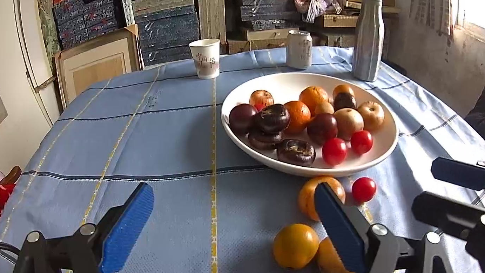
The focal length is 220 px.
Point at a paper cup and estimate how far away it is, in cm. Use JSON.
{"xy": [206, 52], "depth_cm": 45.6}
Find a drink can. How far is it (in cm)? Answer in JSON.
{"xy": [299, 41], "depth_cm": 46.2}
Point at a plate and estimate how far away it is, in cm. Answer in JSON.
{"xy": [285, 86], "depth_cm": 38.4}
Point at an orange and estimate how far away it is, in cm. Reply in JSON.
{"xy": [295, 243], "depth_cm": 14.1}
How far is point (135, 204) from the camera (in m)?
0.092
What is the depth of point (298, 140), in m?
0.238
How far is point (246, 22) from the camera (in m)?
1.255
